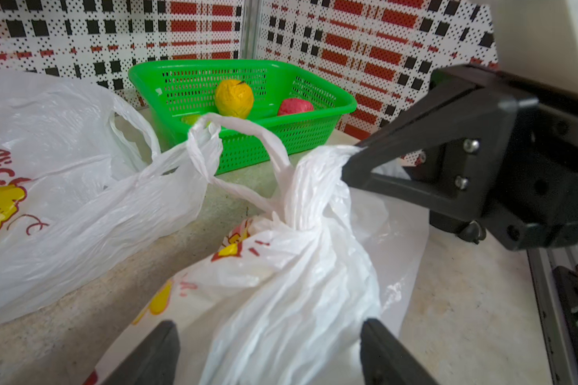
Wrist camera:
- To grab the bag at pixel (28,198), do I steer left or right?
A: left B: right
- A
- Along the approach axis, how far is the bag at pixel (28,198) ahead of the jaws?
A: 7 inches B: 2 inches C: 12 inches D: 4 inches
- A
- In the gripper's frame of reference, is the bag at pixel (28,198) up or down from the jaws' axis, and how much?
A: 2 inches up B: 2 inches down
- B
